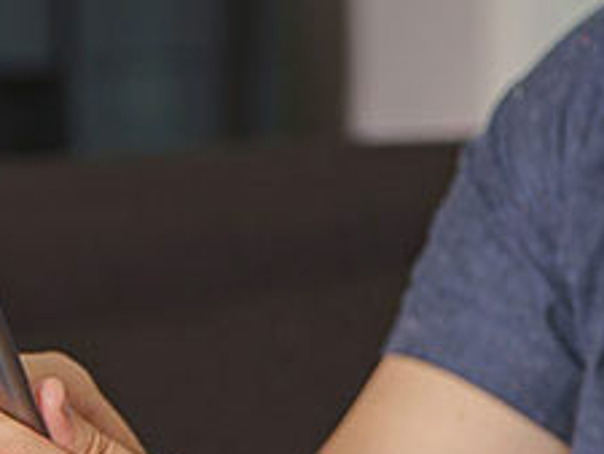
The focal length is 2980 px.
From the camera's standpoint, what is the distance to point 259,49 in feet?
11.1

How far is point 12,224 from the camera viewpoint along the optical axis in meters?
2.06

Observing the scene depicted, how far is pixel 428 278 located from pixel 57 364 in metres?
0.30

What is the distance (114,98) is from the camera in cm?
329

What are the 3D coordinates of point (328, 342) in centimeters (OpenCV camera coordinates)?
(2, 8, 197)

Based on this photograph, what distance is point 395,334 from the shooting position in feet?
5.15

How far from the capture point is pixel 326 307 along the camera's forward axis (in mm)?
1998

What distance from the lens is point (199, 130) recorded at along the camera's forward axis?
3.35 metres

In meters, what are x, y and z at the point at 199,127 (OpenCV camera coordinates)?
(-0.11, -0.11, 3.35)

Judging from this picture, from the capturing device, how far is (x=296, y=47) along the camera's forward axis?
11.8 ft

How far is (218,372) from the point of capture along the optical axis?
1.93 m

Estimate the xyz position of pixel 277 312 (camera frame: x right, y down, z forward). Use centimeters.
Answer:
(-2, 6, 199)

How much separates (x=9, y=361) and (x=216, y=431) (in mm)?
760

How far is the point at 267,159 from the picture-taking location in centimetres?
221
